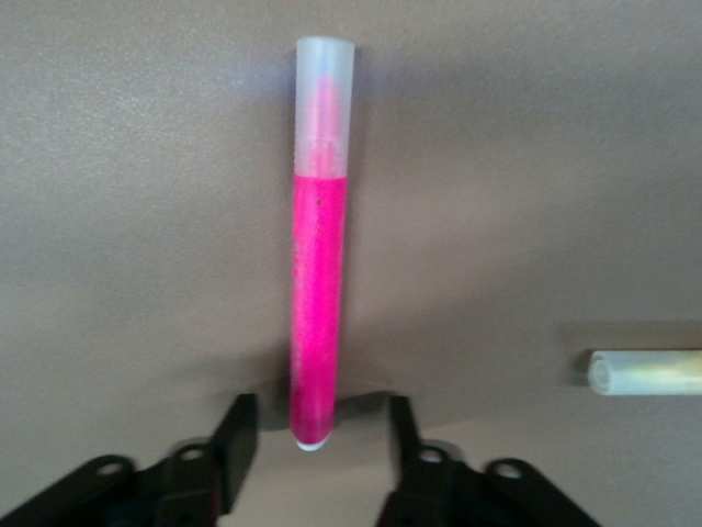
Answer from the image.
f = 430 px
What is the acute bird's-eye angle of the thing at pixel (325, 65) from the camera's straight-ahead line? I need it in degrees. ~2 deg.
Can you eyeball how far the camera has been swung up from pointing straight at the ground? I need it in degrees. ~19 deg.
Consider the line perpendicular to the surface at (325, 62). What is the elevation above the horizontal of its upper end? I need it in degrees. ~86 deg.
